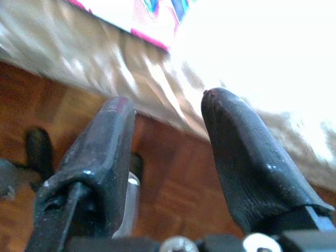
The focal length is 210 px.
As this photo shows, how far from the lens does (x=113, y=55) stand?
259 millimetres

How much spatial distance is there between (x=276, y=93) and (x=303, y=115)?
0.05 metres

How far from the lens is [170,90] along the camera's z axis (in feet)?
0.92

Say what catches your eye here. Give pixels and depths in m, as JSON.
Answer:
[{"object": "magazine", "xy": [153, 15], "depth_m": 0.246}]

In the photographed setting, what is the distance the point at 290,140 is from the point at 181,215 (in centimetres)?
51.8

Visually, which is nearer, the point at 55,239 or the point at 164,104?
the point at 55,239

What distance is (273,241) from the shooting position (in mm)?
54

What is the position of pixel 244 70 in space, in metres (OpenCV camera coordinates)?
(0.099, -0.068, 0.262)

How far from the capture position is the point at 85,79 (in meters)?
0.30

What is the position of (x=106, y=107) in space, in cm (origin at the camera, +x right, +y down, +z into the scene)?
(-2.2, -0.6, 7.8)

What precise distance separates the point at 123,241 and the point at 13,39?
1.045ft

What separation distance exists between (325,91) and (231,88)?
0.12 metres

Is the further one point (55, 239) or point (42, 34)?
point (42, 34)

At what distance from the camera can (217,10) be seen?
0.25 metres

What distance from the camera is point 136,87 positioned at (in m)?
0.28

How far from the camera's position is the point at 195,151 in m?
0.70

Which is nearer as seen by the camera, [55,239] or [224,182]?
[55,239]

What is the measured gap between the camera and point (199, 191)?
27.85 inches
